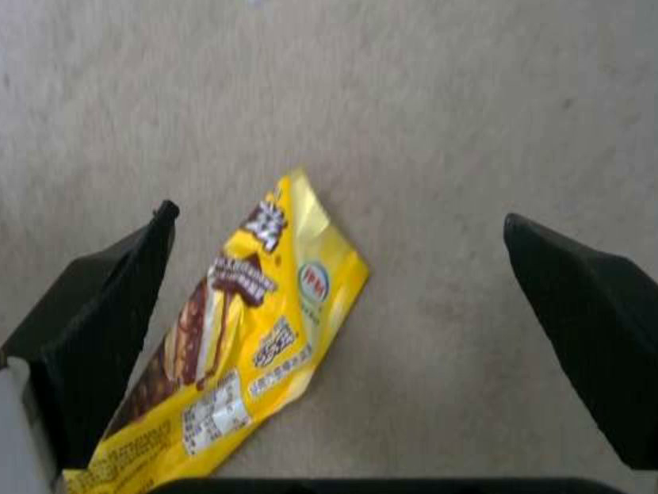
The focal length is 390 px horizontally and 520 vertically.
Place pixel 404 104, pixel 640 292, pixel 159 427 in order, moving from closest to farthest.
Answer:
pixel 640 292
pixel 159 427
pixel 404 104

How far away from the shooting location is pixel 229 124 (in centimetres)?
21.2

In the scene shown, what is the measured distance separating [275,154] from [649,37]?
0.624ft

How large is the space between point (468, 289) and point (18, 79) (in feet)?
0.937

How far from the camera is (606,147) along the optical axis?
0.184 m

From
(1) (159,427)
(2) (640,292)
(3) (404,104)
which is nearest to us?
(2) (640,292)

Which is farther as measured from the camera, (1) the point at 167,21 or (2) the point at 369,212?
(1) the point at 167,21

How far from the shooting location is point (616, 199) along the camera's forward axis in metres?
0.178

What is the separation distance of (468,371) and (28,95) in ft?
0.922

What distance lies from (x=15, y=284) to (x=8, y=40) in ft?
0.438

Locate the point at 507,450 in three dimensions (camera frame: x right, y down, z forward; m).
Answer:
(0.073, 0.062, 0.163)

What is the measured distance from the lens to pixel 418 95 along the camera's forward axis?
0.202 meters

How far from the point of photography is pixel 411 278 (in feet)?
0.591

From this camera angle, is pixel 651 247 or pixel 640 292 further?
pixel 651 247

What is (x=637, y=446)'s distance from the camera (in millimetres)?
79

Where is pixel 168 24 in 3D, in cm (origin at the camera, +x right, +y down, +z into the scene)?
(-10.0, -10.4, 23.3)

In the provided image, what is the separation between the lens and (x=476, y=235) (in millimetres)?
181

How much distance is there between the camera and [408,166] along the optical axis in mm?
193

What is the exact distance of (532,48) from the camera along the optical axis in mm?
200

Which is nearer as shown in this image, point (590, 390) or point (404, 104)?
point (590, 390)

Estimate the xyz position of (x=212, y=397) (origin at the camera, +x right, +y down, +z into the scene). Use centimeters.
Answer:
(-4.9, 4.8, 16.4)

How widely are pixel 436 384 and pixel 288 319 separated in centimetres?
6.7

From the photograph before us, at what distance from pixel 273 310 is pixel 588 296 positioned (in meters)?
0.114
